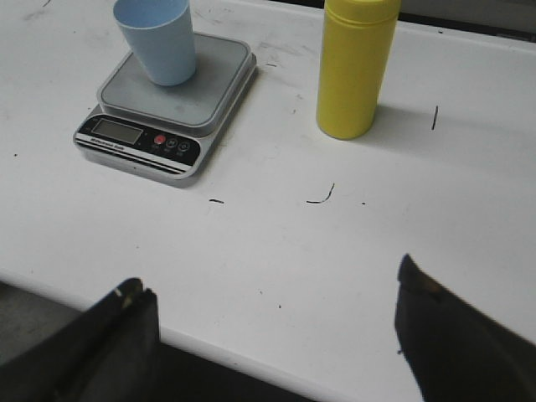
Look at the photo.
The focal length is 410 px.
which direction should the robot hand go, and how much, to face the yellow bottle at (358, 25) straight on
Reply in plain English.
The move is 6.9 cm to the right and 7.9 cm up.

Euclidean distance, fingertips → the blue cup? Reply in plain English.
Approximately 35.2 cm.

Euclidean distance, fingertips → the scale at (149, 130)? Reply in plain English.
37.1 cm in a straight line.

Tool tip moves 11 cm along its heading. Still short of the yellow bottle afterwards?
yes

